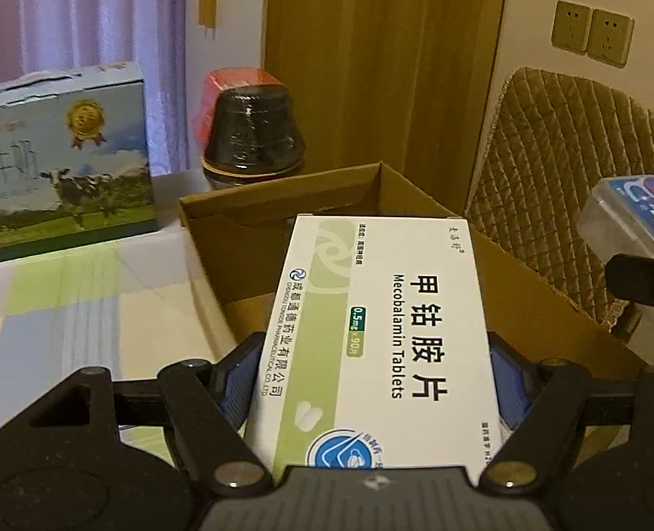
(1) I want the one farther from the camera, the surface at (596, 292) or the surface at (14, 52). Format: JSON
Solution: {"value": "surface at (14, 52)"}
(2) Can you tell how far the surface at (628, 390) is from the camera, in meters? Format: JSON
Solution: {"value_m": 0.081}
(3) What is the distance between the camera and the surface at (265, 120), in meters? Format: JSON
Solution: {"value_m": 0.517}
(4) closer one? the surface at (548, 462) / the surface at (70, 218)
Format: JSON
Solution: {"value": "surface at (548, 462)"}
(5) what is distance of the surface at (566, 506) to the camera
[meters] Format: JSON
Solution: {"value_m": 0.050}
